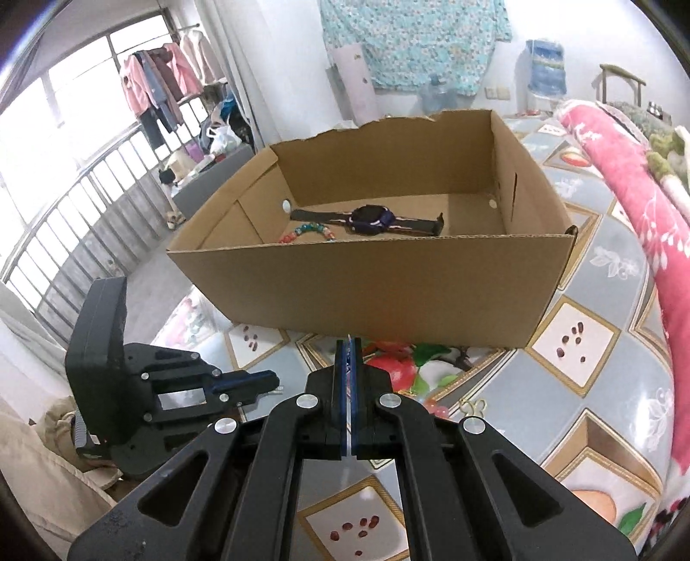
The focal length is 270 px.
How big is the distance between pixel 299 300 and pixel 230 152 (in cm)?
151.1

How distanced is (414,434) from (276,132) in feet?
6.441

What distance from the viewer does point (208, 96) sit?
185.2 cm

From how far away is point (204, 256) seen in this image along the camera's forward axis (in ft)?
0.562

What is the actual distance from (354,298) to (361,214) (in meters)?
0.168

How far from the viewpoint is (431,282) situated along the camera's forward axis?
0.131m

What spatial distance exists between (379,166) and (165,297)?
4.867ft

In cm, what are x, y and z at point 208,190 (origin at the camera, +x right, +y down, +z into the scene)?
(-80.7, -52.0, 125.7)

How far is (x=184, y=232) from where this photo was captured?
0.218m

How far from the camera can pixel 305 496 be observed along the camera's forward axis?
13.9 cm

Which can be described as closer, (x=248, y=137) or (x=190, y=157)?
(x=190, y=157)

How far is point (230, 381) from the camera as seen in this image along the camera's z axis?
0.579ft

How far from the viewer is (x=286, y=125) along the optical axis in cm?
154.1

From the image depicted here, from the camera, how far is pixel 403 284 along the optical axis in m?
0.138

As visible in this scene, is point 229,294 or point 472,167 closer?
point 229,294

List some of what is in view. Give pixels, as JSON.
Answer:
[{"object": "desk", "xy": [574, 380]}]

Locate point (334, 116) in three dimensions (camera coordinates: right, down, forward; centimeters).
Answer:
(-13.9, -126.0, 171.4)
